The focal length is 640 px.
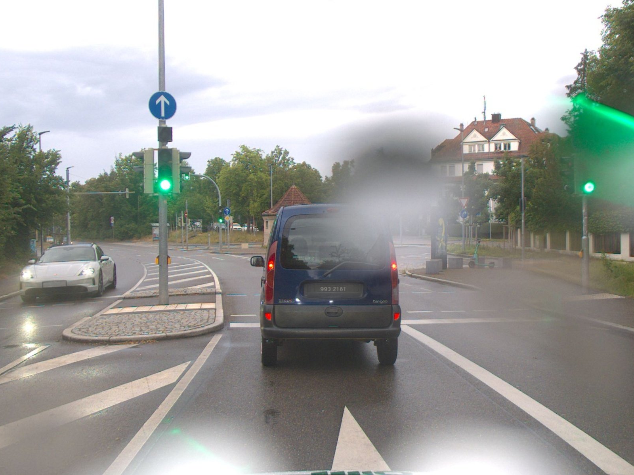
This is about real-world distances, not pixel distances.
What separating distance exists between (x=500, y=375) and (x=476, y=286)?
1107 cm

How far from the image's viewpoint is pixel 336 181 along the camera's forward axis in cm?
7834

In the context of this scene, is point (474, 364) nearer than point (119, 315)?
Yes

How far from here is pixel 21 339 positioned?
1022 cm

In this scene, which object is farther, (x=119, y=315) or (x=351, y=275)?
(x=119, y=315)

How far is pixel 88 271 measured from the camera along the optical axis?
1657cm

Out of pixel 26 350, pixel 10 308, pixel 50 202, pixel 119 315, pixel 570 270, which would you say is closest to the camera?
pixel 26 350

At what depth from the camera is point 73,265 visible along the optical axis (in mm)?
17151

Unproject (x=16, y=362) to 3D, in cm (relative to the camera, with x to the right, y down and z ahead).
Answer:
(-380, 151, 817)

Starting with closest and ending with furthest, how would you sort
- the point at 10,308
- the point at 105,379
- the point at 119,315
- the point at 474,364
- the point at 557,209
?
the point at 105,379
the point at 474,364
the point at 119,315
the point at 10,308
the point at 557,209

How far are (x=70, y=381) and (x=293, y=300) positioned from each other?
255 centimetres

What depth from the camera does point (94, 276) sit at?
660 inches

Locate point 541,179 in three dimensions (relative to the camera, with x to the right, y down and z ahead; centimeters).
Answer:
(1555, -384, 4410)

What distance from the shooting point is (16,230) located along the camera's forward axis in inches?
1539

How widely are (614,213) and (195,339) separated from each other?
3358 centimetres

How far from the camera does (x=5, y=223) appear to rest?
32.1 meters

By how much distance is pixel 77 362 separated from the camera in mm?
8038

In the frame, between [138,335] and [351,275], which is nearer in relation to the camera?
[351,275]

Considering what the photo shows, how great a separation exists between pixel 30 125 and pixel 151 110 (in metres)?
28.2

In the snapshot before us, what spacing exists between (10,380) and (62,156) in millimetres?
34851

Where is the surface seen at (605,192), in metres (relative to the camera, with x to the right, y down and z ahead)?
(16.82, -2.48, 37.04)

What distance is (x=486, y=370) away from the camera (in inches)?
285

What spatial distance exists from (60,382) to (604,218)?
3634cm
